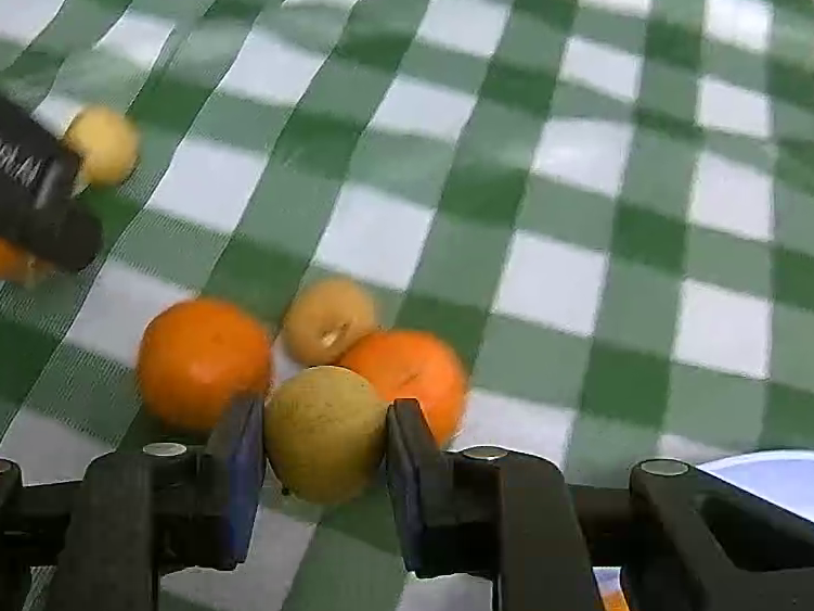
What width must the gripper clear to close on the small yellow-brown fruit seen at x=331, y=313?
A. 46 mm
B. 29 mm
B.
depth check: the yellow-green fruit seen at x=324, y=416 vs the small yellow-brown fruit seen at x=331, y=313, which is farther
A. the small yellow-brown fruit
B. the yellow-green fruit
A.
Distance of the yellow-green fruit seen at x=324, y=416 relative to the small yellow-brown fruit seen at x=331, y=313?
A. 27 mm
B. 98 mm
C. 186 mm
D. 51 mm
B.
